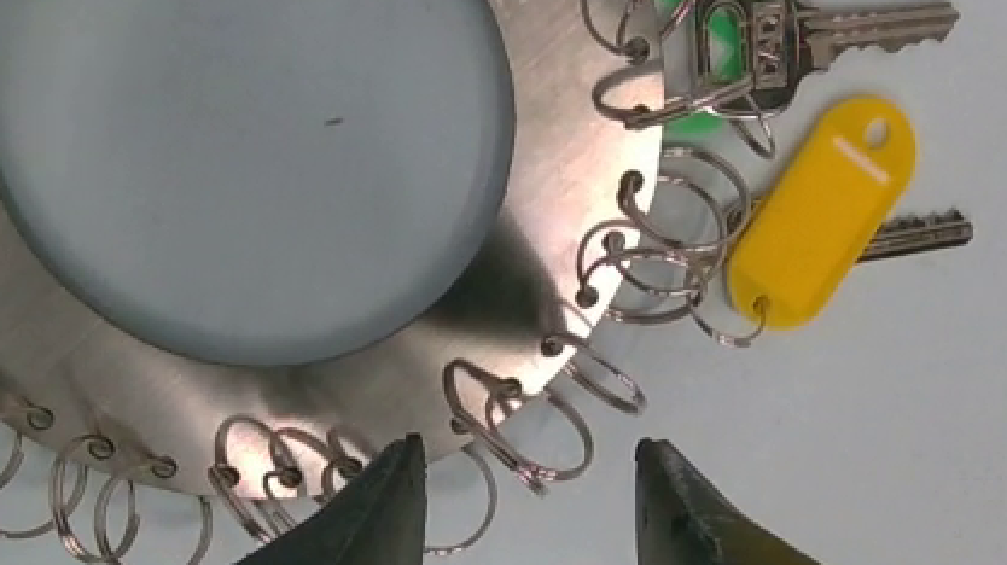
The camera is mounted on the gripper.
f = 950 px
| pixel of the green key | (728, 39) |
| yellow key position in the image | (827, 213) |
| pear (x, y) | Pear not found. |
